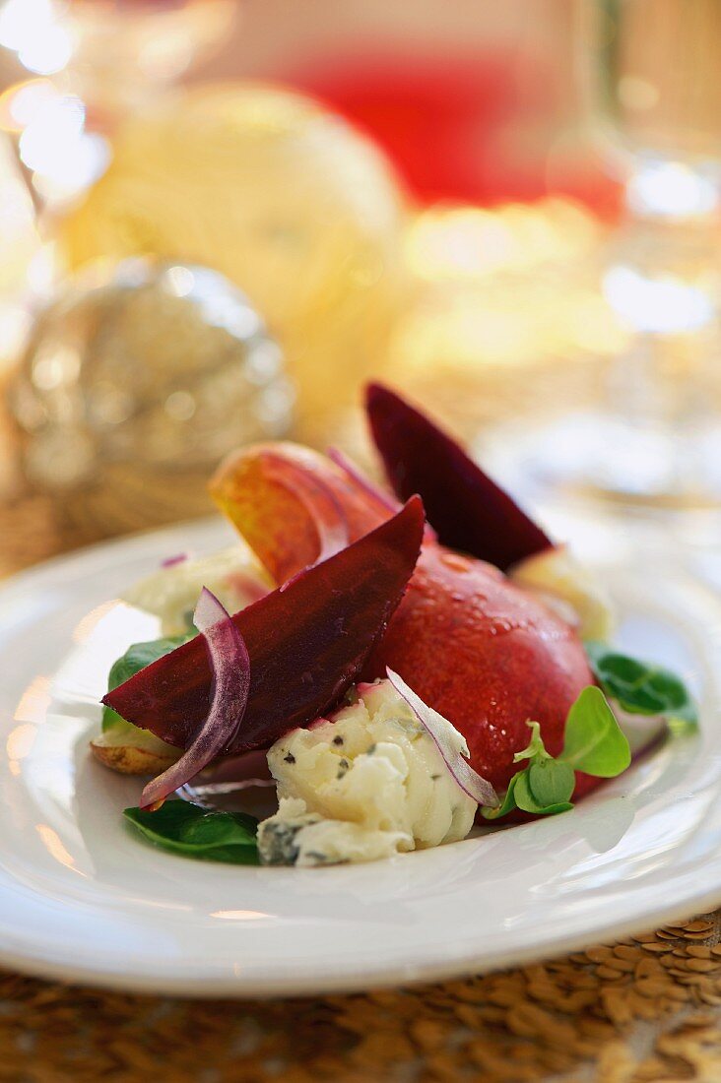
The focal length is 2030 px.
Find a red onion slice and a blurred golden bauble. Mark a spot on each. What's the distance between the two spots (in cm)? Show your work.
Red onion slice: pixel (221, 702), depth: about 36.9 cm
Blurred golden bauble: pixel (264, 223), depth: about 64.2 cm
Offset in the image plane: about 13.0 cm
Depth offset = 64.2 - 36.9 = 27.3 cm
Straight-line distance = sqrt(offset in the image plane^2 + depth offset^2) = sqrt(13.0^2 + 27.3^2) = 30.2 cm
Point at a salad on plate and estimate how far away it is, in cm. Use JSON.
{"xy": [373, 662], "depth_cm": 39.8}
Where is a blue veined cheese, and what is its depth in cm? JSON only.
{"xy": [362, 787], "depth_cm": 35.4}
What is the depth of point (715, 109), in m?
0.590
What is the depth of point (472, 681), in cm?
39.2
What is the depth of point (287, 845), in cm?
35.4
